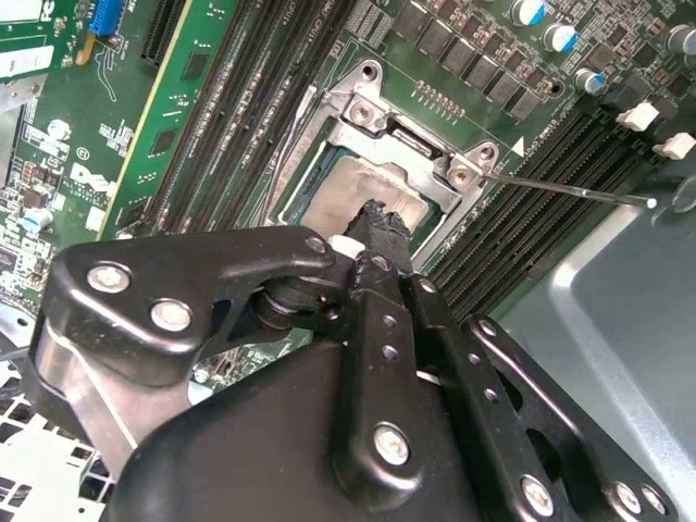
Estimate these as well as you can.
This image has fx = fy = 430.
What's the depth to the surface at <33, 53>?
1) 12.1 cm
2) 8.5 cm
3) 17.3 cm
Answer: 1
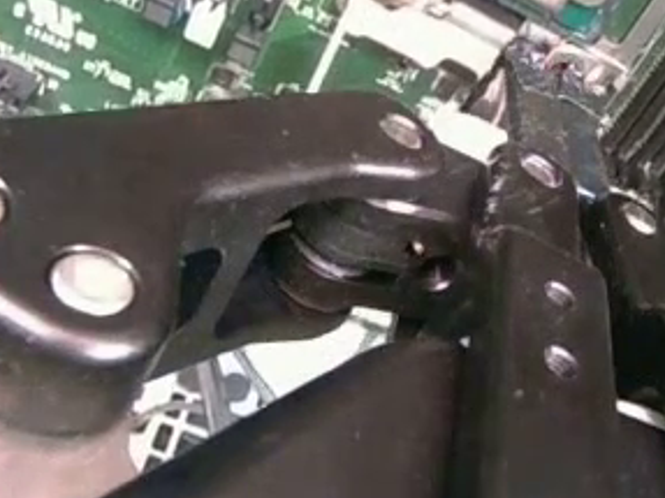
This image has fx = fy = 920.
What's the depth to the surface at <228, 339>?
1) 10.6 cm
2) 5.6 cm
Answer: 1
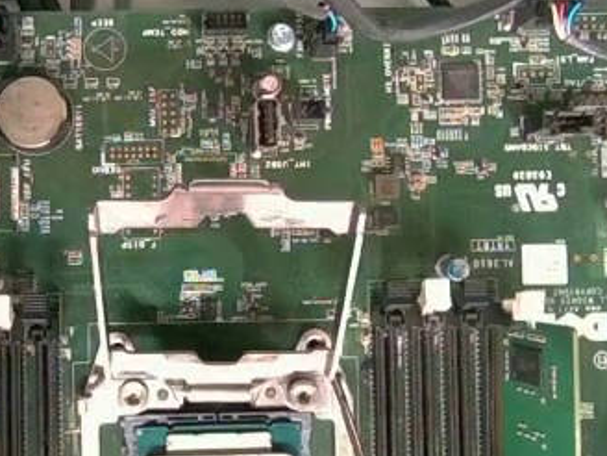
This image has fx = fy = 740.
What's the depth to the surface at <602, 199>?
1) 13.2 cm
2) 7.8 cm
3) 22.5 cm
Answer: 3
